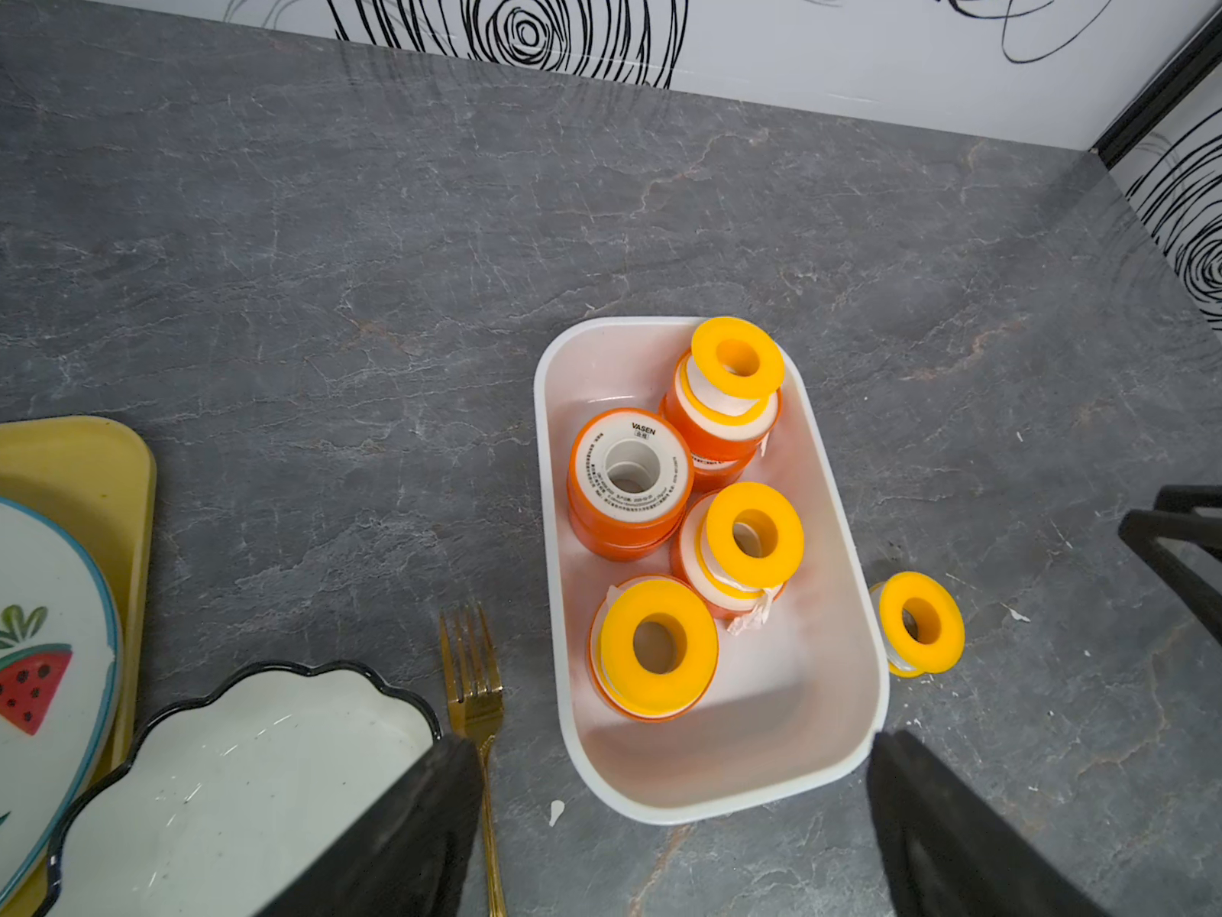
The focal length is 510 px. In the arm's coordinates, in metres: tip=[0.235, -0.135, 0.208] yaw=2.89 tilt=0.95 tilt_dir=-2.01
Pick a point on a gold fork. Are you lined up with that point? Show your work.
Gold fork: at (471, 691)
Going straight down, the gripper lands at: (592, 743)
Offset right in the image ≈ -0.057 m
Offset up in the image ≈ 0.022 m
Image right, in the arm's axes = (cos(yaw), sin(yaw)) = (cos(2.89), sin(2.89)) = (-0.969, 0.249)
Image up, in the arm's axes = (-sin(yaw), cos(yaw)) = (-0.249, -0.969)
Move = offset right * image right + offset up * image up = -0.057 * (-0.969, 0.249) + 0.022 * (-0.249, -0.969) = (0.050, -0.036) m
Target = tip + move = (0.235, -0.135) + (0.050, -0.036) = (0.285, -0.171) m
Length of the move = sqrt(0.050^2 + (-0.036)^2) = 0.062 m
Lined up (within 0.02 m)? 0.062 >= 0.02, so no
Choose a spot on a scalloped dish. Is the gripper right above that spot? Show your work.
Scalloped dish: at (247, 777)
Going straight down, the gripper lands at: (592, 743)
Offset right in the image ≈ -0.147 m
Offset up in the image ≈ -0.012 m
Image right, in the arm's axes = (cos(yaw), sin(yaw)) = (cos(2.89), sin(2.89)) = (-0.969, 0.249)
Image up, in the arm's axes = (-sin(yaw), cos(yaw)) = (-0.249, -0.969)
Move = offset right * image right + offset up * image up = -0.147 * (-0.969, 0.249) + (-0.012) * (-0.249, -0.969) = (0.145, -0.025) m
Target = tip + move = (0.235, -0.135) + (0.145, -0.025) = (0.380, -0.160) m
Length of the move = sqrt(0.145^2 + (-0.025)^2) = 0.147 m
Lined up (within 0.02 m)? 0.147 >= 0.02, so no
